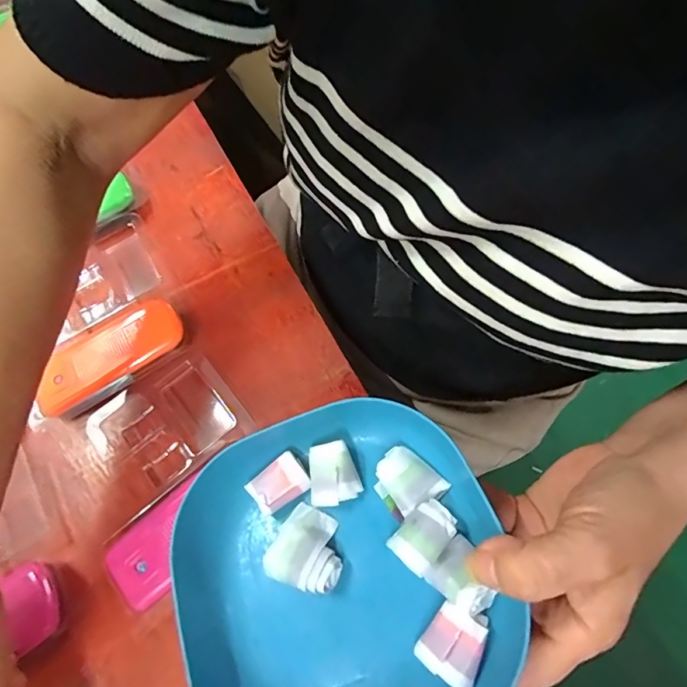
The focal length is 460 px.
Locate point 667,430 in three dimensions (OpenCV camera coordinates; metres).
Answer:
(0.159, 0.042, 0.224)

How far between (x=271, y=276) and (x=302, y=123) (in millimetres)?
129

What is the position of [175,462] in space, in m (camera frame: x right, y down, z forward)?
(-0.111, 0.078, 0.302)

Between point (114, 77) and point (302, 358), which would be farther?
point (302, 358)

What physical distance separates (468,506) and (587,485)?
0.055 meters

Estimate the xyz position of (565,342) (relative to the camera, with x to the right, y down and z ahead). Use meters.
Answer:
(0.114, -0.001, 0.235)

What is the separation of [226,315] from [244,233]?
0.073 m

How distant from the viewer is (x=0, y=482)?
20.9cm

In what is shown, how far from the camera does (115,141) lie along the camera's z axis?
0.842ft

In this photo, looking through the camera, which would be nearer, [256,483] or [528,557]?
[528,557]

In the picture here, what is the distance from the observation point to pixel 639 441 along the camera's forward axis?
0.226m

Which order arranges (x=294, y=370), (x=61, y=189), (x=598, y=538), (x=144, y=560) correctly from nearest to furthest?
(x=598, y=538) → (x=61, y=189) → (x=144, y=560) → (x=294, y=370)

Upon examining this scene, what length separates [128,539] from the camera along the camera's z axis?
0.884 ft

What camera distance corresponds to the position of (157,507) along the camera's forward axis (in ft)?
0.906

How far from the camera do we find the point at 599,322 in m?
0.221

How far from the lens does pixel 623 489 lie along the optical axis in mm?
193

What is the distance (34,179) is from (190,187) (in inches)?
7.05

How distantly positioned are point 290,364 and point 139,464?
119 millimetres

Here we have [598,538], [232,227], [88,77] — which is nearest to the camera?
[598,538]

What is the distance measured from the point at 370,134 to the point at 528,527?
21.7 cm

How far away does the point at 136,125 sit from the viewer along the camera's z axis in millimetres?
251

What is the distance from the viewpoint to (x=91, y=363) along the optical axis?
316 millimetres

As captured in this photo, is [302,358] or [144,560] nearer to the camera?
[144,560]
